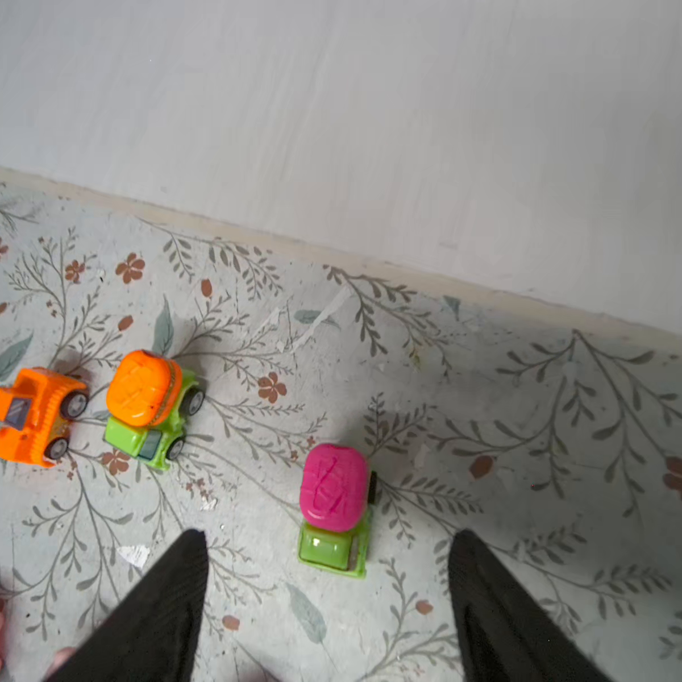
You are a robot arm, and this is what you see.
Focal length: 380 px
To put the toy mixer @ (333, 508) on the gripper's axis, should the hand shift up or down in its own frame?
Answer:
down
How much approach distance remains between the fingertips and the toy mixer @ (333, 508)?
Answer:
3.8 cm
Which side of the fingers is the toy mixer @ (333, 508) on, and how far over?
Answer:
0.3 cm right
